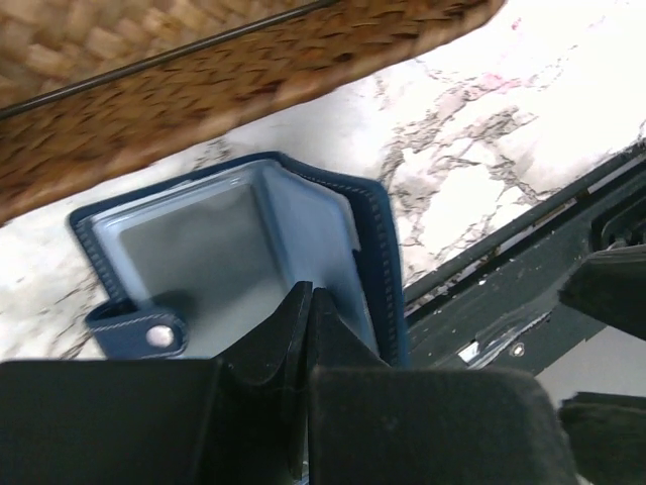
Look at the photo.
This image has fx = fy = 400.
Operator: Please determine whether pixel [264, 331] is closer to the camera than pixel [537, 237]. (yes/no)
Robot: Yes
Operator: Length of the straight line joining pixel [378, 36] and pixel [537, 237], in inches?
Robot: 8.2
Operator: What is the distance between the camera and pixel [312, 104], in inches?
Robot: 6.6
Operator: Find the real distance, not the image one, between pixel [312, 104] and pixel [410, 326]. Give it in inches.
Robot: 5.8
Operator: Depth of pixel [410, 326] from the viewer, in inches?
Robot: 9.7
Operator: Checking: how far is pixel [378, 36] from my camera right now, in inches?
Robot: 4.1
Operator: Judging by depth only, is pixel [184, 378] nearer to the viewer than pixel [330, 102]? (yes/no)
Robot: Yes
